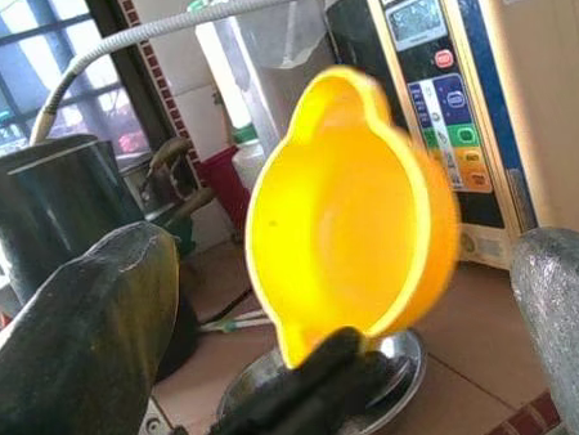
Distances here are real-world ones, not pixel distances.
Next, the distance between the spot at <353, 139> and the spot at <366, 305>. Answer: ~10 centimetres.
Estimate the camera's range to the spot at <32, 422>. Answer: ~6 centimetres.
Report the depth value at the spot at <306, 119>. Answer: ~29 centimetres.
